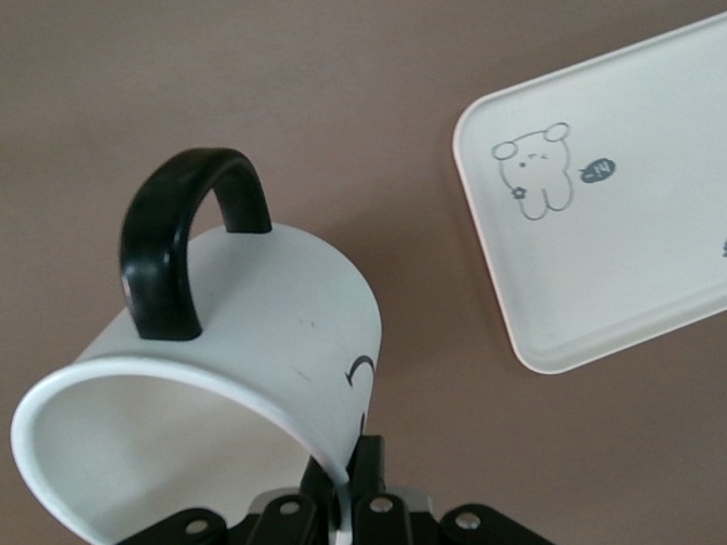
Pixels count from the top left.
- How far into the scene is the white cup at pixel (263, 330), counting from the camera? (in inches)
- Approximately 5.1 in.
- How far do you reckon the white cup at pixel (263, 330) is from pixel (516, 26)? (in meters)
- My estimate is 0.321 m.
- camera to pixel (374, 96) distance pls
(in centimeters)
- Approximately 35.8 cm.
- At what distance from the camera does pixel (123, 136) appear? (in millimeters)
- Maybe 351 mm.
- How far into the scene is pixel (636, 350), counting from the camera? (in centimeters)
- It's roughly 41.7 cm from the lens.
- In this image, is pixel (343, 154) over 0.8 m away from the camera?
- No.
